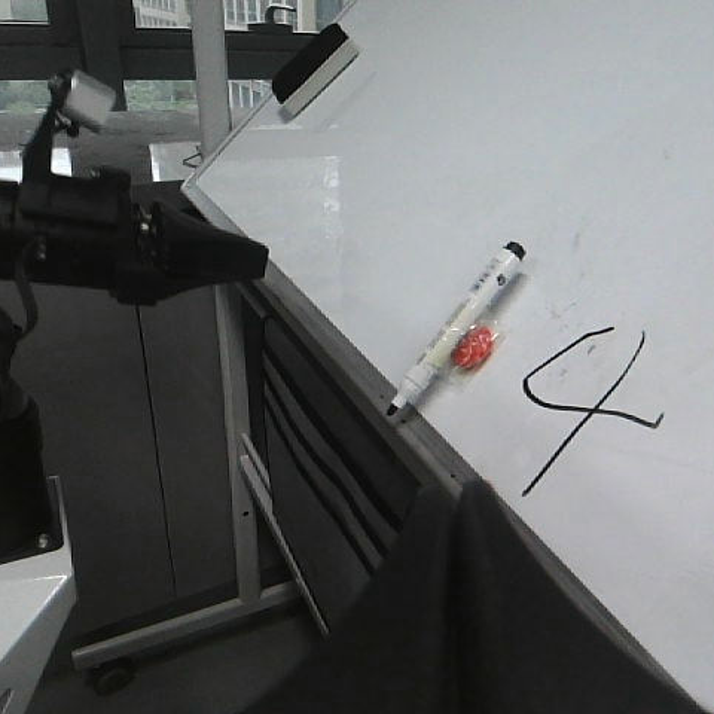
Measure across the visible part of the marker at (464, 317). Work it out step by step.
True span: about 13.1 cm
Edge pixels: (392, 414), (519, 245)
Span in the image = sqrt((519 - 392)^2 + (414 - 245)^2) = 211 px
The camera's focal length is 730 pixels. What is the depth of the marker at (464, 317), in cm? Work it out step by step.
Depth = focal length * true span / span in the image = 730 * 13.1 / 211 = 45.3 cm
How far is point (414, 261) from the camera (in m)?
0.541
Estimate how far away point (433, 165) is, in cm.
59.7
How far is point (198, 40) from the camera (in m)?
0.851
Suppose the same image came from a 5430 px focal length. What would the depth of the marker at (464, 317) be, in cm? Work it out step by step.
Depth = focal length * true span / span in the image = 5430 * 13.1 / 211 = 337.1 cm
